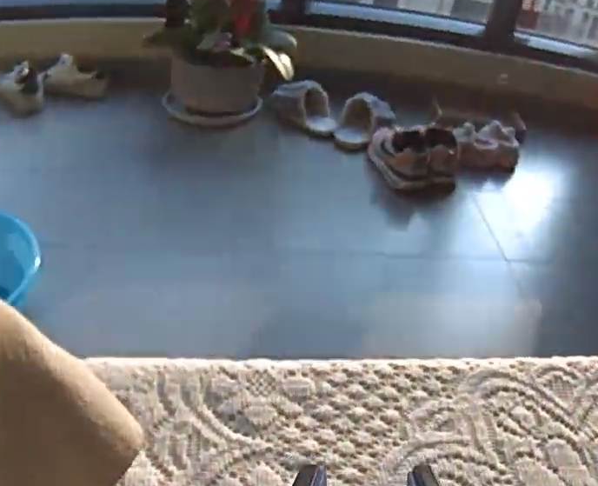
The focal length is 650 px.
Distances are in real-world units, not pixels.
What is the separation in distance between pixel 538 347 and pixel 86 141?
121.9cm

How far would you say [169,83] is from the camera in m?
1.896

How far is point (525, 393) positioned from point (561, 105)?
6.634 ft

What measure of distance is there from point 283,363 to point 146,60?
67.12 inches

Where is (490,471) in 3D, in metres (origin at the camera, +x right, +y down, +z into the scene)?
(0.101, 0.120, 0.318)

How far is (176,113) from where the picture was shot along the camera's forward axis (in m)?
1.760

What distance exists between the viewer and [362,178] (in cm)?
164.6

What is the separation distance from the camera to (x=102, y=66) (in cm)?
188.2

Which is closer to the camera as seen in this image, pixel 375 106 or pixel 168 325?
pixel 168 325

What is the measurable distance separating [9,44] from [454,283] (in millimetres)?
1497

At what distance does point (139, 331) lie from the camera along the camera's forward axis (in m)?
1.152

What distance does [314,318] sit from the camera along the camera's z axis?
122.7 centimetres

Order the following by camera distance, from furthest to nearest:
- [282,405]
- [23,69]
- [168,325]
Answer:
1. [23,69]
2. [168,325]
3. [282,405]

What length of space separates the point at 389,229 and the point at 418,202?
0.152 m

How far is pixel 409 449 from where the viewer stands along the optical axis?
1.064 ft

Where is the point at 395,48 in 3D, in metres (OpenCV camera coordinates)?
(0.292, -0.622, 1.989)

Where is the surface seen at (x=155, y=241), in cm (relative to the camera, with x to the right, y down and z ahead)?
(-30.5, -0.8, 136.0)

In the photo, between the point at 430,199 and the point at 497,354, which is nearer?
the point at 497,354

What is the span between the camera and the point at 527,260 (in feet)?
4.792

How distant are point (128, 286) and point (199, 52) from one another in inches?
28.82

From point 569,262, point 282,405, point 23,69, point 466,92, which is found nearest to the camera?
point 282,405

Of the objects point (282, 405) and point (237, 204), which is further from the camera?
point (237, 204)

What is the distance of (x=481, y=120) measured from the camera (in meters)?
1.927
